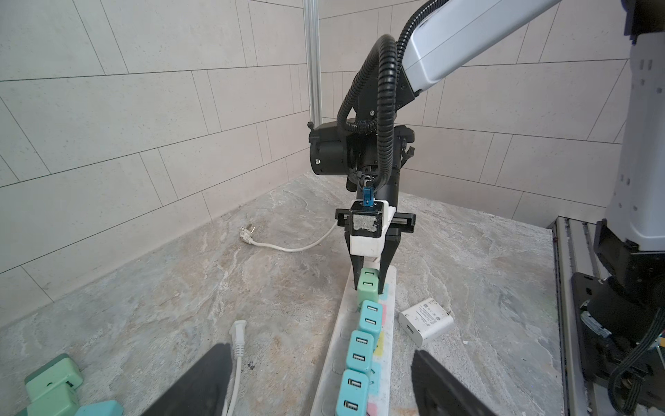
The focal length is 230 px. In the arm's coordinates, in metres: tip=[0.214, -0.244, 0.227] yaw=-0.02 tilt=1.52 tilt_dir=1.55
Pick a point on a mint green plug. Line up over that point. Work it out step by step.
Mint green plug: pixel (368, 289)
Where the gripper would land: below the image
Offset right in the image ≈ 0.051 m
Offset up in the image ≈ 0.163 m
Image right, in the arm's axes = (cos(yaw), sin(yaw)) = (cos(-0.02), sin(-0.02)) = (1.000, -0.020)
Image up, in the arm's axes = (-sin(yaw), cos(yaw)) = (0.020, 1.000)
Move = offset right * image right + offset up * image up = 0.051 * (1.000, -0.020) + 0.163 * (0.020, 1.000) = (0.054, 0.162) m
Target = tip + move = (0.214, -0.244) + (0.054, 0.162) = (0.268, -0.082) m
Length of the move = sqrt(0.054^2 + 0.162^2) = 0.171 m
Lined up before moving (within 0.02 m)? 0.171 >= 0.02, so no
